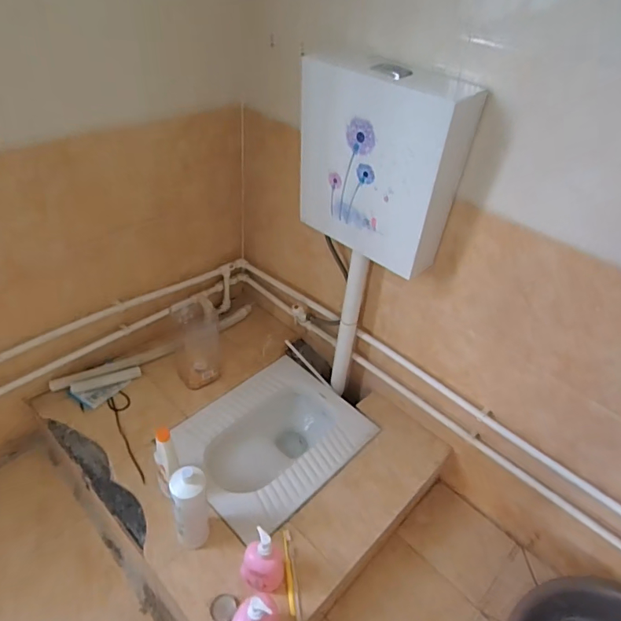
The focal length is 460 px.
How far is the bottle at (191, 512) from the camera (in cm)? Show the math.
Edge pixels: (183, 466), (197, 548)
True span across the view ~ 18.1 cm
Span in the image = sqrt((197 - 183)**2 + (548 - 466)**2) = 83 px
Distance from the camera = focal length * true span / span in the image = 460 * 18.1 / 83 = 100.3 cm
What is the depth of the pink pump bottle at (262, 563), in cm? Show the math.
Edge pixels: (260, 526), (260, 591)
True span across the view ~ 13.8 cm
Span in the image = 591 - 526 = 65 px
Distance from the camera = focal length * true span / span in the image = 460 * 13.8 / 65 = 97.7 cm
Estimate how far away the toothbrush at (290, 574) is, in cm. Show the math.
Edge pixels: (285, 530), (292, 617)
True span across the view ~ 19.8 cm
Span in the image = sqrt((292 - 285)**2 + (617 - 530)**2) = 87 px
Distance from the camera = focal length * true span / span in the image = 460 * 19.8 / 87 = 104.7 cm
